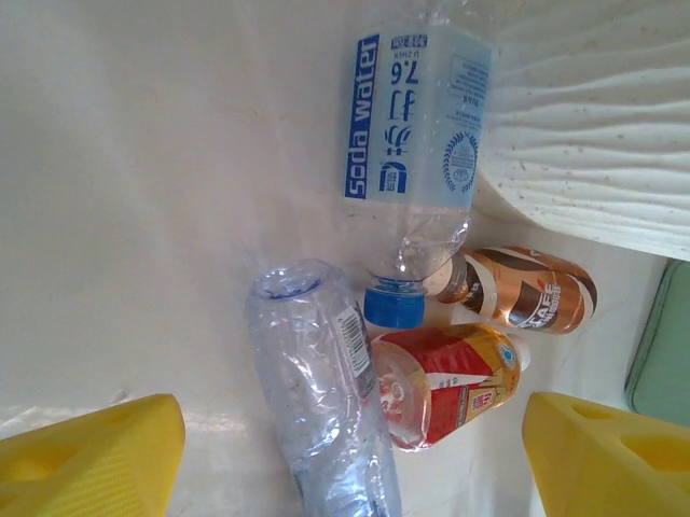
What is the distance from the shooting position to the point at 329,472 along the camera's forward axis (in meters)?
0.198

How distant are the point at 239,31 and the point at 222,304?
12.1 centimetres

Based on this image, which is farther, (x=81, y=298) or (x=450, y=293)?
(x=450, y=293)

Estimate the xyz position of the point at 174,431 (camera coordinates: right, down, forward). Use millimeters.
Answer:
(-37, 38, 91)

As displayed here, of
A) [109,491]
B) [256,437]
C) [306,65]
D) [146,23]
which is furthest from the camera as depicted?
[256,437]

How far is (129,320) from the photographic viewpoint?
0.575 ft

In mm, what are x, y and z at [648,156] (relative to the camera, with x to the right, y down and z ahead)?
(126, -42, 174)

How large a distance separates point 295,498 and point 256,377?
0.090 meters

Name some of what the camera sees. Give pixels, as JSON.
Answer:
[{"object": "crumpled clear plastic bottle", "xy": [323, 388]}]

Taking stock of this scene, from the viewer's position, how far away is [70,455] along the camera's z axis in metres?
0.070

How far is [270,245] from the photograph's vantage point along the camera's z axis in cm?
20.9

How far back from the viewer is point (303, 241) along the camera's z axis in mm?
220

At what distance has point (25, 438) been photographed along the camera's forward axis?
7.2 cm

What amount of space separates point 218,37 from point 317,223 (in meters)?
0.096

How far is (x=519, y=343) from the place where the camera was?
0.304 meters

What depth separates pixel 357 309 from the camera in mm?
185

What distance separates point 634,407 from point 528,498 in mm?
242

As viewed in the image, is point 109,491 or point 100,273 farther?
point 100,273
